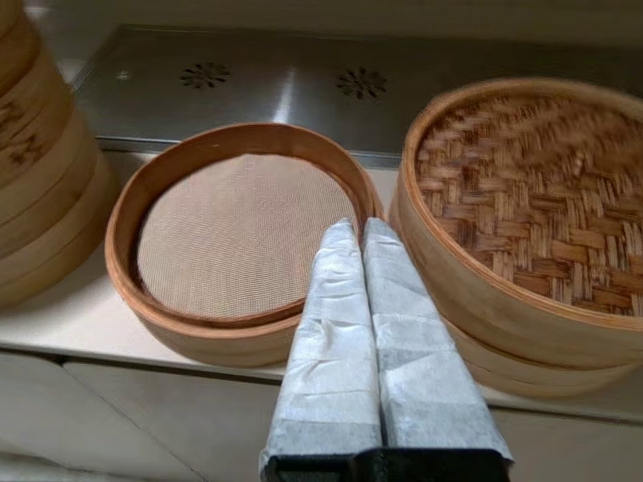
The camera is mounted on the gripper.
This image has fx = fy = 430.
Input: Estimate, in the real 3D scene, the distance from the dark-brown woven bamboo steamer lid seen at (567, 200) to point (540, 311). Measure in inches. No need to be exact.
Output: Just about 4 inches.
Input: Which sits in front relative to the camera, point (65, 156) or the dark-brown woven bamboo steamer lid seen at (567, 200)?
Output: The dark-brown woven bamboo steamer lid seen at (567, 200), I think.
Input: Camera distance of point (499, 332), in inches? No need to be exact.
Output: Depth: 12 inches.
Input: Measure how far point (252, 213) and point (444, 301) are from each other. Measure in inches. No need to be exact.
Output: Close to 9 inches.
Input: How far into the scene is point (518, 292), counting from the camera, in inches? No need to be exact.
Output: Close to 11 inches.
